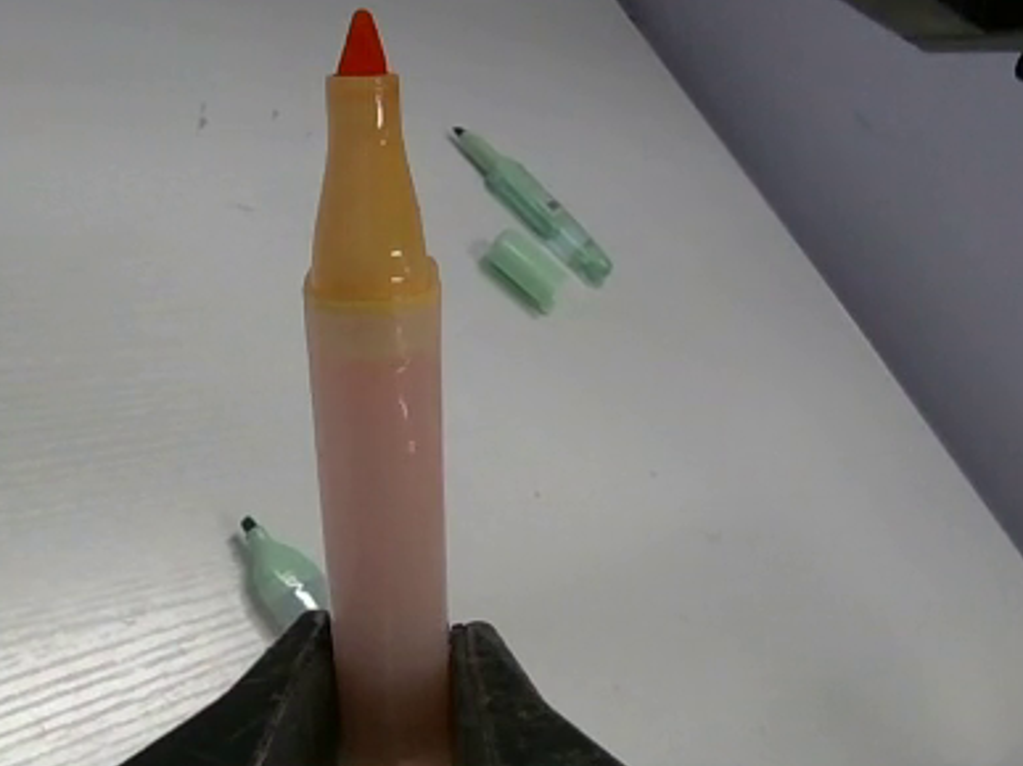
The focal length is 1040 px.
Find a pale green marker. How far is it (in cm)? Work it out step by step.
Pixel: (511, 180)
Opposite edges: (456, 128), (604, 276)
Span in the image = sqrt((604 - 456)^2 + (276 - 128)^2) = 209 px
Physical span: about 11.5 cm
Depth = focal length * physical span / span in the image = 1040 * 11.5 / 209 = 57.2 cm
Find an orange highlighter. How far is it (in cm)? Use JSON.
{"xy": [374, 297], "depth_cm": 10.0}
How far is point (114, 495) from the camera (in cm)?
34.2
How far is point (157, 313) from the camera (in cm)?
39.2
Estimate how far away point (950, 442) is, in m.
0.756
